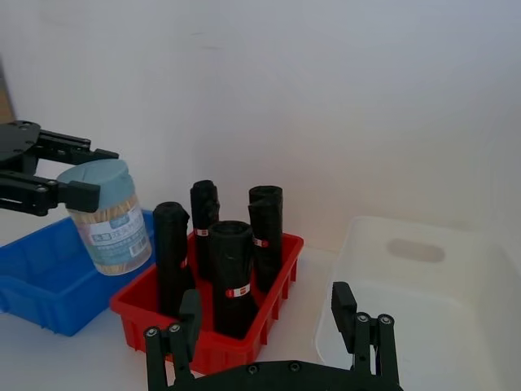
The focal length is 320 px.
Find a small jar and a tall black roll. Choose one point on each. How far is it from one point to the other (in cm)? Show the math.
Small jar: at (112, 232), depth ≈ 22.8 cm
Tall black roll: at (264, 207), depth ≈ 42.6 cm
Gap across the image ≈ 11.3 cm
Depth gap = 42.6 − 22.8 = 19.8 cm
Total distance = √(gap across the image² + depth gap²) = √(11.3² + 19.8²) = 22.8 cm
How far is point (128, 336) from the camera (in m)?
0.38
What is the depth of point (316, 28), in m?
0.48
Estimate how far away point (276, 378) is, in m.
0.11
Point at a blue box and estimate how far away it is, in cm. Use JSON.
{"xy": [59, 283], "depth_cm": 49.9}
